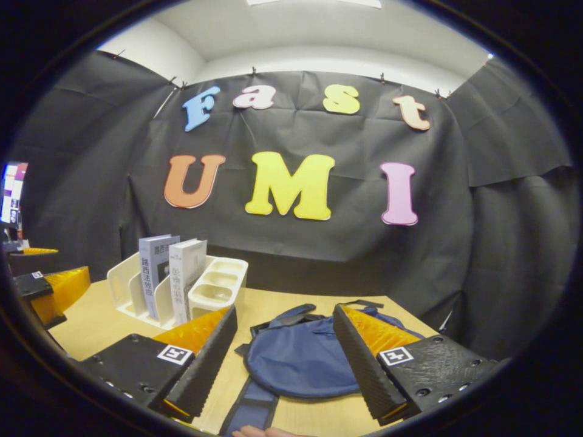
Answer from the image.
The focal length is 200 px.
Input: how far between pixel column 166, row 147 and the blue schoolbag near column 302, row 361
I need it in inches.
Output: Close to 47.3 inches.
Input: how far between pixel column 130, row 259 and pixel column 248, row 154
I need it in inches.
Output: Close to 27.2 inches.
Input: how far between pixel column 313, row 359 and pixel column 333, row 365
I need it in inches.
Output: Close to 1.7 inches.
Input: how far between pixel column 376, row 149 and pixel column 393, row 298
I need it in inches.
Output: Close to 30.9 inches.
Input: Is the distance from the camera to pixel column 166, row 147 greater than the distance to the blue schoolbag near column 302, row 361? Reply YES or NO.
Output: YES
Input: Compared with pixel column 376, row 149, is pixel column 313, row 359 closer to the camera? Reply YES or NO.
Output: YES
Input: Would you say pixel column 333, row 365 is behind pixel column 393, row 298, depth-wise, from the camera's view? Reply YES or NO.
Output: NO
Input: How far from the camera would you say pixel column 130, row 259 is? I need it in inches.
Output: I'd say 15.4 inches.
